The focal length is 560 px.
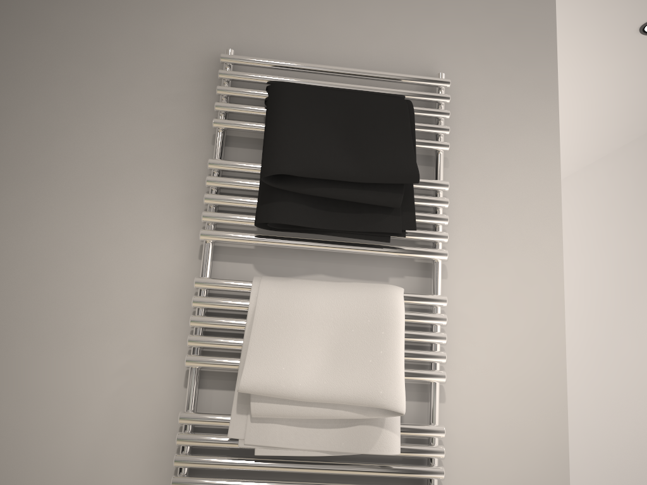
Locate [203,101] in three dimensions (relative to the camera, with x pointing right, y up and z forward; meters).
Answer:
(-0.24, 0.25, 1.13)

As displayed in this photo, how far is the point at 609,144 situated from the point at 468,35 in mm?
2272

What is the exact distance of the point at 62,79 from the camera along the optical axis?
1113mm

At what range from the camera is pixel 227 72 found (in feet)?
3.63

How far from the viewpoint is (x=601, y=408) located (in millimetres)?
3100

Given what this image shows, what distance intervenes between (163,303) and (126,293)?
7 centimetres

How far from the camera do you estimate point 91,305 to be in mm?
1028

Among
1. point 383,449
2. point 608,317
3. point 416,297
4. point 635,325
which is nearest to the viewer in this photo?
point 383,449

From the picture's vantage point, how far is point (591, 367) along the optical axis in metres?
3.24

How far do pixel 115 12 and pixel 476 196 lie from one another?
83 cm

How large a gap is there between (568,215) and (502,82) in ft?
8.88

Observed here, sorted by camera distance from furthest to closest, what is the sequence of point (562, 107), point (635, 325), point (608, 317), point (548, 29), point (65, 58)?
point (608, 317)
point (635, 325)
point (562, 107)
point (548, 29)
point (65, 58)

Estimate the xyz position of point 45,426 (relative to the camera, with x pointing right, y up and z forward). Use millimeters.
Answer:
(-486, -353, 977)

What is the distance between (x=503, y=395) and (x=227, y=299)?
56 cm

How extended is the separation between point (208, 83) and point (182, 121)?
10 cm

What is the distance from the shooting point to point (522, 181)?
1172mm

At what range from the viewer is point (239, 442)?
3.10ft

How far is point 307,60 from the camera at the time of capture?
1.18 m

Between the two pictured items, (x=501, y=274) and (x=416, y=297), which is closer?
(x=416, y=297)

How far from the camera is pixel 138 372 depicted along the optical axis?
3.32 feet

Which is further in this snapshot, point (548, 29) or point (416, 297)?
point (548, 29)

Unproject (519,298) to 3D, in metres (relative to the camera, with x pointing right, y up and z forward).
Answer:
(0.39, -0.15, 1.12)

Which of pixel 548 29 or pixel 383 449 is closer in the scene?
pixel 383 449
